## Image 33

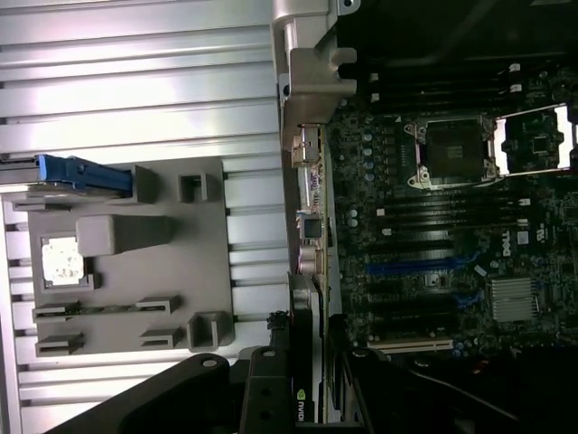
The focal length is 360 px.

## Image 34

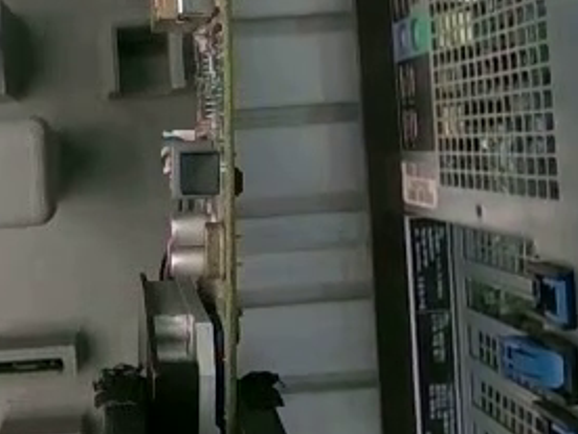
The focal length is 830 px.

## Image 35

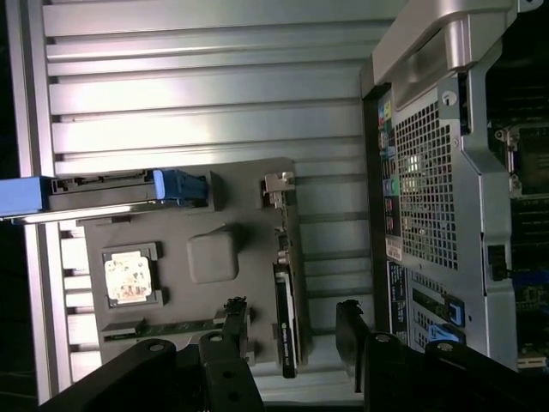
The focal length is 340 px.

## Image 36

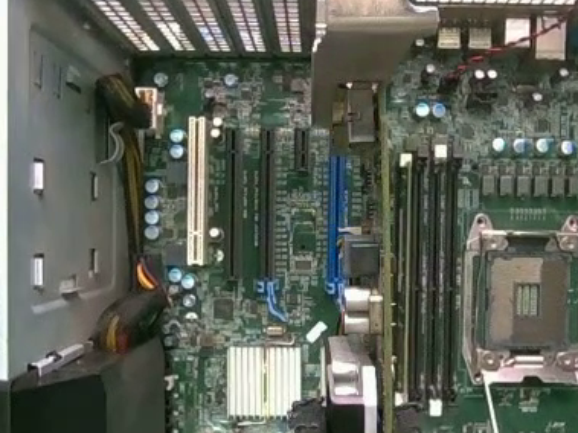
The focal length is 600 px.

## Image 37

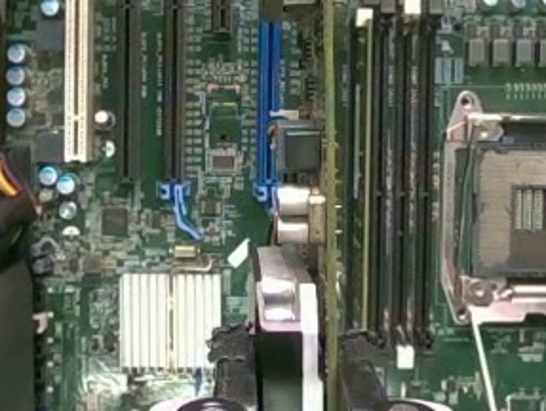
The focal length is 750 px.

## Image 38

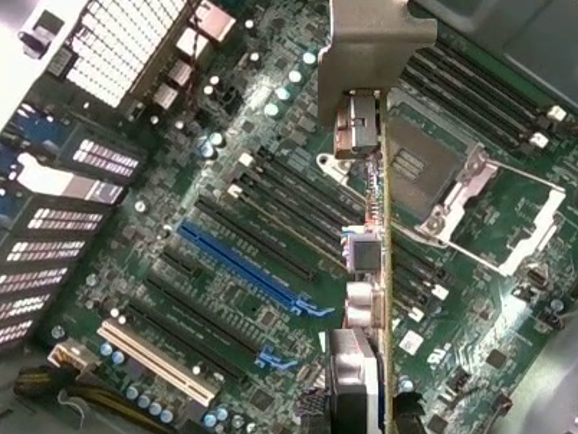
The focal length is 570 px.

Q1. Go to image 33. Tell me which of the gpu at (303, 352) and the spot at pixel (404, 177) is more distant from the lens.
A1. spot at pixel (404, 177)

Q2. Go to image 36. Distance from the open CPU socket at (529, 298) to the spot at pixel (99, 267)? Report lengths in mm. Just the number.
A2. 246

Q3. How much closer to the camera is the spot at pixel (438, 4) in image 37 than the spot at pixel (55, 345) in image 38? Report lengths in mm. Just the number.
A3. 64

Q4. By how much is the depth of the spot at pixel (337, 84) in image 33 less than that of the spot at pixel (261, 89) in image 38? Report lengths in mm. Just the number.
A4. 251

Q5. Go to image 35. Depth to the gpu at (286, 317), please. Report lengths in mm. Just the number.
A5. 272

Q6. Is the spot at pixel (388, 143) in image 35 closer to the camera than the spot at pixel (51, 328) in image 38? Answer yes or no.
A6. yes

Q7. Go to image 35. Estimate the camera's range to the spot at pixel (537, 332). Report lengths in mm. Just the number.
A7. 338

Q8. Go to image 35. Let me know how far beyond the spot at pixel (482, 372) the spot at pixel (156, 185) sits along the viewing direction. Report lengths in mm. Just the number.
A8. 101

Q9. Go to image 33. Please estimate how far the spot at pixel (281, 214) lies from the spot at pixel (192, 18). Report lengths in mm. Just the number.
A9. 238

